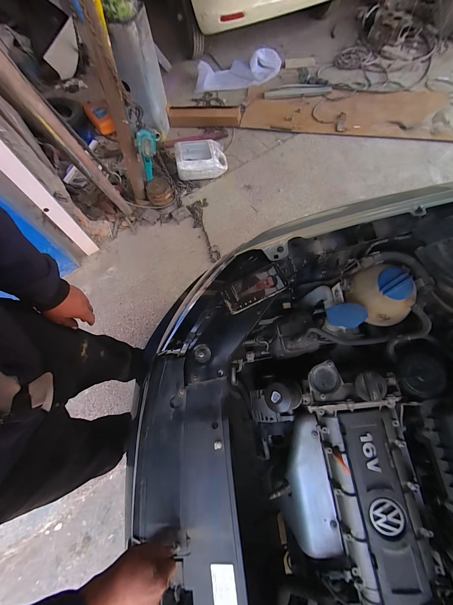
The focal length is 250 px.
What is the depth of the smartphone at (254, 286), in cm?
62.4
